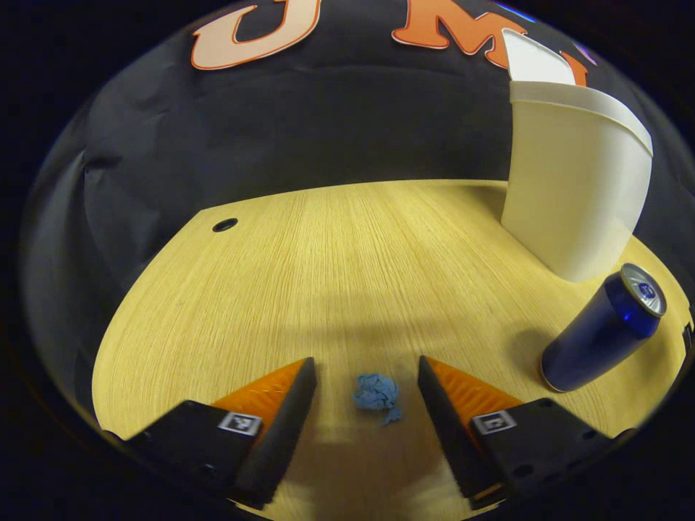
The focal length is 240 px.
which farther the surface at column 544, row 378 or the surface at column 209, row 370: the surface at column 209, row 370
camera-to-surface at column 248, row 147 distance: 397 mm
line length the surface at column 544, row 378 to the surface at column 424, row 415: 105 mm
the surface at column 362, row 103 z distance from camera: 347 mm
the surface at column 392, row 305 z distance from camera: 209 mm
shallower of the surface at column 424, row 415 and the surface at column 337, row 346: the surface at column 424, row 415
